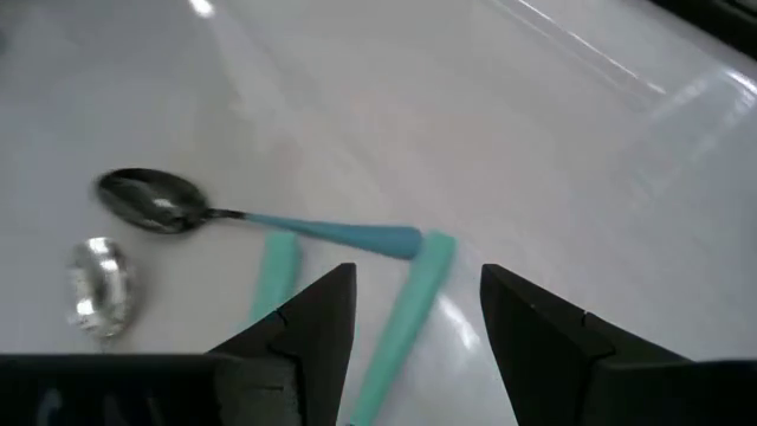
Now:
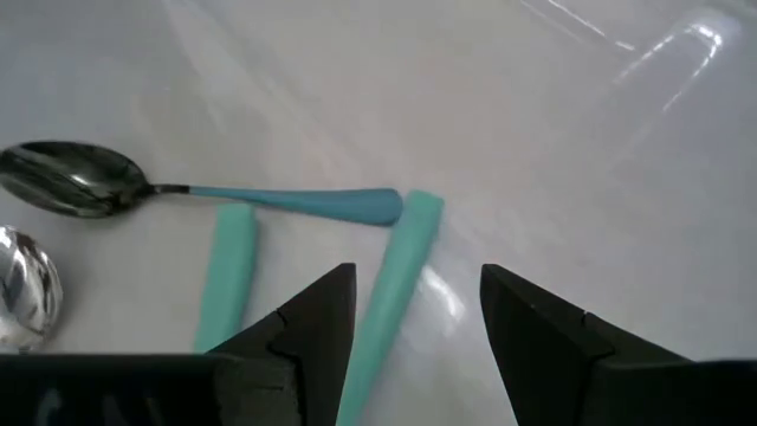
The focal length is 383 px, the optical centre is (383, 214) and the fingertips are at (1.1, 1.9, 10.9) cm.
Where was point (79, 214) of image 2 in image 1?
[162, 231]
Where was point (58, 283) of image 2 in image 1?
[137, 286]
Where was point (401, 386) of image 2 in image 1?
[412, 399]
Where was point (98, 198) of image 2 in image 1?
[174, 218]
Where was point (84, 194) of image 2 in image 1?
[165, 215]
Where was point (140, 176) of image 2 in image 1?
[204, 202]
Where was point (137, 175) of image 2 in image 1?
[202, 201]
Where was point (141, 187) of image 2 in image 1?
[204, 211]
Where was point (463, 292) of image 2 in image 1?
[473, 322]
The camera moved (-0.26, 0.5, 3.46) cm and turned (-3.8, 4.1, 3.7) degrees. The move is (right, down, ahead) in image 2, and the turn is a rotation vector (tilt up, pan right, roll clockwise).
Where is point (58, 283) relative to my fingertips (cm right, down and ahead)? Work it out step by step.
Match in image 1: (137, 286)
Lens distortion: small
Without the rotation = (137, 286) rotated by (3.8, -4.1, -3.7) degrees = (104, 280)
Disparity in x = 104 - 58 = 46 px
Pixels from centre = 104 - 383 = -279 px
Depth = (focal length * move right - pixels from centre * move ahead) / disparity = (383 * (-0.26) - (-279) * 3.46) / 46 = (-99.58 - (-965.34)) / 46 = 865.76 / 46 = 18.8 cm
Right of the camera ~ -16.2 cm
Down from the camera ~ 3.4 cm
Offset = (right, down, depth) - fingertips = (-16.2, 3.4, 18.8) - (1.1, 1.9, 10.9) = (-17.3, 1.5, 7.9) cm
If I closed now, would that point be between the fingertips? no
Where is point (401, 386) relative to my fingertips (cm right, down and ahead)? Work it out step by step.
Match in image 1: (412, 399)
Lens distortion: small
Without the rotation = (412, 399) rotated by (3.8, -4.1, -3.7) degrees = (395, 367)
Disparity in y = 367 - 386 = -19 px
Pixels from centre = 367 - 214 = 153 px
Depth = (focal length * move down - pixels from centre * move ahead) / disparity = (383 * 0.5 - 153 * 3.46) / (-19) = (191.5 - 529.38) / (-19) = -337.88 / (-19) = 17.8 cm
Right of the camera = (x - centre x) * depth / focal length = (401 - 383) * 17.8 / 383 = 0.8 cm
Down from the camera = (y - centre y) * depth / focal length = (386 - 214) * 17.8 / 383 = 8.0 cm
Offset = (right, down, depth) - fingertips = (0.8, 8.0, 17.8) - (1.1, 1.9, 10.9) = (-0.3, 6.1, 6.9) cm
If I closed now, would that point be between the fingertips? no
